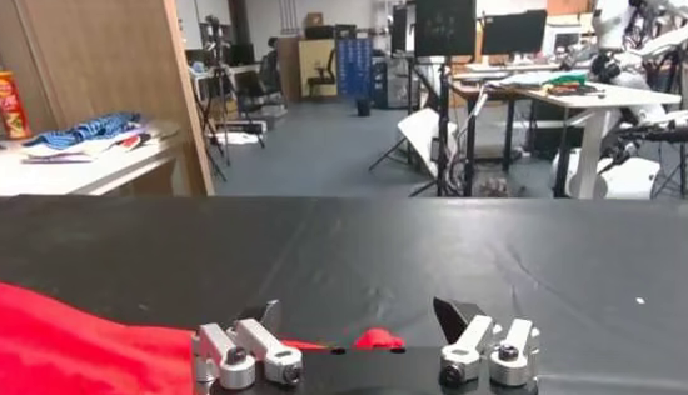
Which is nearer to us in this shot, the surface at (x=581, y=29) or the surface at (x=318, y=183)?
surface at (x=318, y=183)
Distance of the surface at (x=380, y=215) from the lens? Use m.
0.57
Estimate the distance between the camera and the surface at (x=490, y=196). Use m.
2.68
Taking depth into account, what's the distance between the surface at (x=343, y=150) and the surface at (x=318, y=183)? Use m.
0.93
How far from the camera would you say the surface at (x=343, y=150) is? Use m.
4.10
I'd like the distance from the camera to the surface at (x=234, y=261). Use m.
0.48
